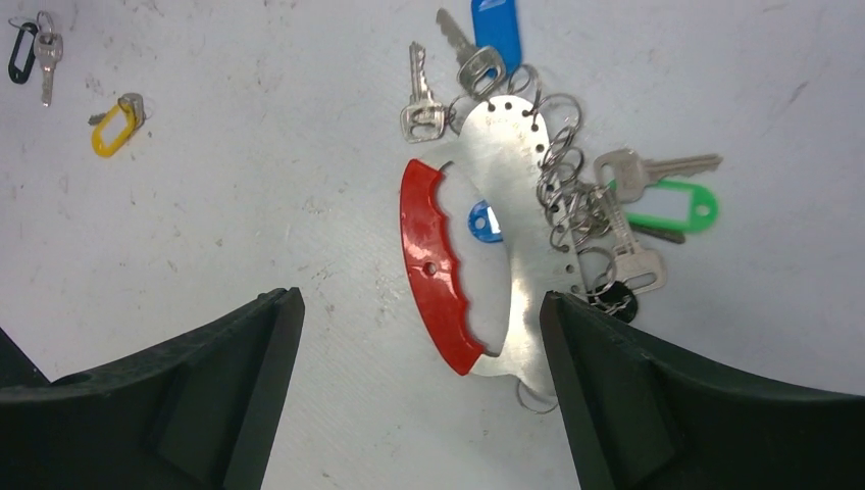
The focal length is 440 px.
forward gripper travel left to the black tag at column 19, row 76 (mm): 238
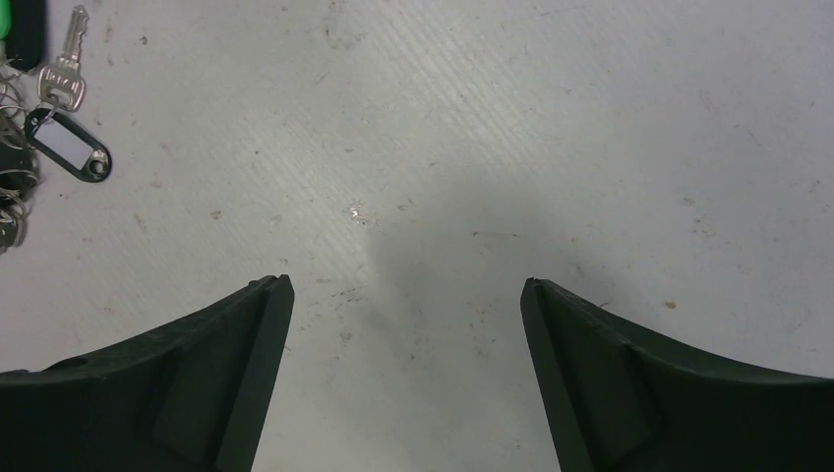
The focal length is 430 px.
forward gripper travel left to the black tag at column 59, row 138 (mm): 103
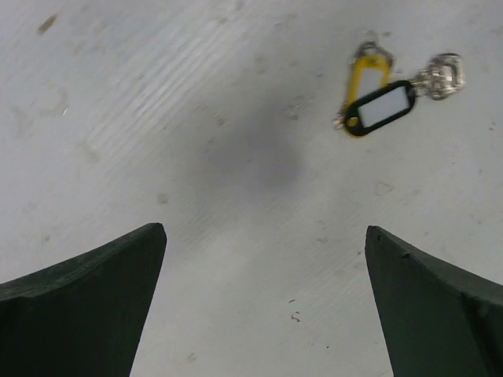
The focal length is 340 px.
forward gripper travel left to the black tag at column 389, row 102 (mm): 93
